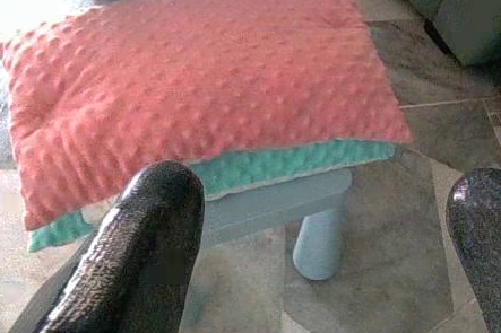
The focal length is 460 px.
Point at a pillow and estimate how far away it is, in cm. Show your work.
Pixel: (193, 76)
Opposite edges: (12, 130), (373, 44)
Span in pixels = sqrt((373 - 12)**2 + (130 - 44)**2) = 371 px
True span ~ 39.6 cm
Depth = focal length * true span / span in pixels = 460 * 39.6 / 371 = 49.1 cm
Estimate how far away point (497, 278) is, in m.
0.084
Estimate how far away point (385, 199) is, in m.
0.926
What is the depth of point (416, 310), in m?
0.806
